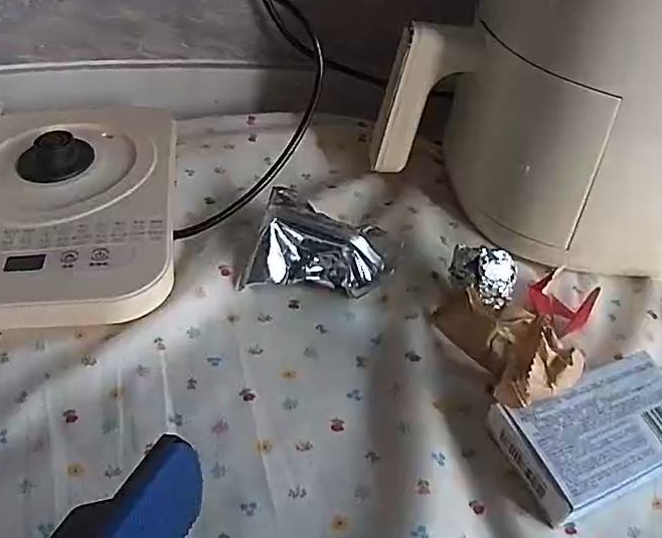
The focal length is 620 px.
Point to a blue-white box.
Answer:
(601, 432)

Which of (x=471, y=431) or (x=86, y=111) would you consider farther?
(x=86, y=111)

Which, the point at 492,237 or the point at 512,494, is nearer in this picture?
the point at 512,494

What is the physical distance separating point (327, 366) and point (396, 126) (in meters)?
0.19

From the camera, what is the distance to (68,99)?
1.627ft

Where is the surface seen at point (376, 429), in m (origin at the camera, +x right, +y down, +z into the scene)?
(0.020, 0.077, 0.288)

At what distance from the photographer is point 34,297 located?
299 millimetres

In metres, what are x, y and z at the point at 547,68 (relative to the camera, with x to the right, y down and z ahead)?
(0.123, -0.118, 0.332)

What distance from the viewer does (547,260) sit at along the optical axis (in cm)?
39.4

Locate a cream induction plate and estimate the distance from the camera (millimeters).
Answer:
(42,216), 351 millimeters

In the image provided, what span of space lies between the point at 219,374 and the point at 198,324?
0.04 m

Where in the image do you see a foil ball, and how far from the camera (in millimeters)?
(490, 272), 335 millimeters

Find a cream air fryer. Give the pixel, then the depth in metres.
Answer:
[606,96], 0.321 metres

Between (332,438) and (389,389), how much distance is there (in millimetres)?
41

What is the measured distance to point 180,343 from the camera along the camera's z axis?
1.052ft

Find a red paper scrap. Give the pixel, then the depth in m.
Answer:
[565,299], 0.381 m

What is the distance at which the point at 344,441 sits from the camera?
11.13 inches

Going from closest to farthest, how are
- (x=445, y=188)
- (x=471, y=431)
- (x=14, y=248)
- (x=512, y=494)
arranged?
(x=512, y=494) < (x=471, y=431) < (x=14, y=248) < (x=445, y=188)

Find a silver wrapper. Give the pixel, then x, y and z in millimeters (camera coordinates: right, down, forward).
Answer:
(314, 256), at (-10, -7, 357)

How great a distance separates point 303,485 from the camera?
0.26m

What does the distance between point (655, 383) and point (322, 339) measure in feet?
0.60

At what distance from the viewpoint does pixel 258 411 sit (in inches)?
11.46

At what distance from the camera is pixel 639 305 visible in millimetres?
377
